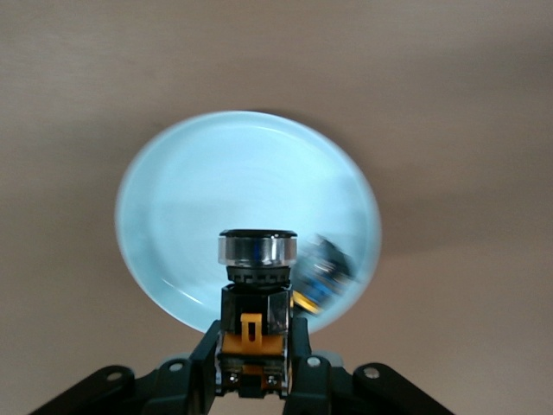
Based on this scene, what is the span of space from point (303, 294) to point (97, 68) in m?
0.203

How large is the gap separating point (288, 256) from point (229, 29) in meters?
0.149

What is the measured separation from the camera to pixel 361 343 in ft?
0.975

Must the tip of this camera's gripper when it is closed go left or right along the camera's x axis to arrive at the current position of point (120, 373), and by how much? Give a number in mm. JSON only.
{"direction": "left", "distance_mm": 42}

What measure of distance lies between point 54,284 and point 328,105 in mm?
268

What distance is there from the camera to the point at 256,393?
0.122m

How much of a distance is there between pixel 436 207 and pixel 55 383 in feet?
1.277

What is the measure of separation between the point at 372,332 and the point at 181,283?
0.555ft

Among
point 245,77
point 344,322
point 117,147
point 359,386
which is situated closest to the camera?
point 359,386

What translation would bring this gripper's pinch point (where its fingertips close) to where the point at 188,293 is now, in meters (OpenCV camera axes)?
(-0.064, 0.006, 0.111)

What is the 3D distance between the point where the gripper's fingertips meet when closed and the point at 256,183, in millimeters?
111

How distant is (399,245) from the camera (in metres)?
0.258

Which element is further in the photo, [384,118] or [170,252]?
[170,252]

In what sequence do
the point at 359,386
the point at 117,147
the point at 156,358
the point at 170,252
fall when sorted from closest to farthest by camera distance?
the point at 359,386 < the point at 117,147 < the point at 170,252 < the point at 156,358

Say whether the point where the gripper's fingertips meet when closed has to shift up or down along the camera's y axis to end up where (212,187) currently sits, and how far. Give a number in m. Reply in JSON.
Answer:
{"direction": "up", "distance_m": 0.080}

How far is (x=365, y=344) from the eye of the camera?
298 mm

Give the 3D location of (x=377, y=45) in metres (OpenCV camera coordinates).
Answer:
(0.060, -0.102, 0.204)

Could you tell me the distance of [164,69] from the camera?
21.4 centimetres

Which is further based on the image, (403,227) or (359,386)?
(403,227)

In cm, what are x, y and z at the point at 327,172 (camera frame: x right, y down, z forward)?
(3.3, -2.7, 23.2)

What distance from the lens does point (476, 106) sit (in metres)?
0.217

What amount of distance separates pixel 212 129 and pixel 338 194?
0.098m

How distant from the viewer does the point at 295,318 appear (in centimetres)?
16.0

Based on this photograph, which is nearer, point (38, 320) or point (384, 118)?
point (384, 118)

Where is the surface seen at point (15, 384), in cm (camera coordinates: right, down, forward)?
(-26.2, 17.2, 33.2)

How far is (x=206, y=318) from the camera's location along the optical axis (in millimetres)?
277

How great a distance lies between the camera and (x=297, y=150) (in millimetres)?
228
